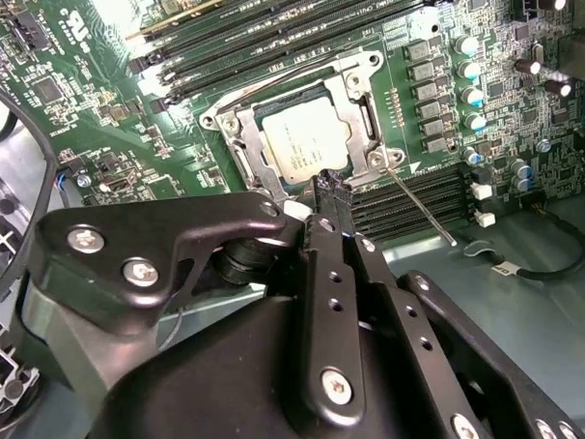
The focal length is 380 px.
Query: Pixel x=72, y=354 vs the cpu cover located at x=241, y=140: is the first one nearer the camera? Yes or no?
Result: Yes
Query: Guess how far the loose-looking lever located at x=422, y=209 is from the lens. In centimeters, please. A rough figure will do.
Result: The depth is 23 cm.
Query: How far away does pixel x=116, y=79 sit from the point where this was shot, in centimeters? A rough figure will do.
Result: I'd say 20 cm.
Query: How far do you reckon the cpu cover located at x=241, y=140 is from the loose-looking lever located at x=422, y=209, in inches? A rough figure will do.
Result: It's about 5 in.
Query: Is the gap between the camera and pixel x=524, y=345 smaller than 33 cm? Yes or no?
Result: Yes
